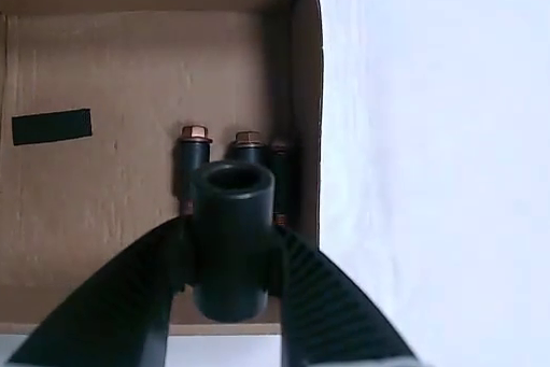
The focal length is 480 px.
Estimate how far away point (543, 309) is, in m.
0.274
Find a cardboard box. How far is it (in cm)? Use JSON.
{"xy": [157, 40], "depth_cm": 29.1}
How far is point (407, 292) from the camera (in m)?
0.278
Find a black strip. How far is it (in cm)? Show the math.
Pixel: (59, 126)
Edges: (13, 131), (91, 122)
Apparent size = sqrt((91 - 13)^2 + (131 - 122)^2) = 79 px
True size: about 4.7 cm
Depth = focal length * true size / apparent size = 480 * 4.7 / 79 = 28.6 cm
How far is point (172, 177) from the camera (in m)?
0.286
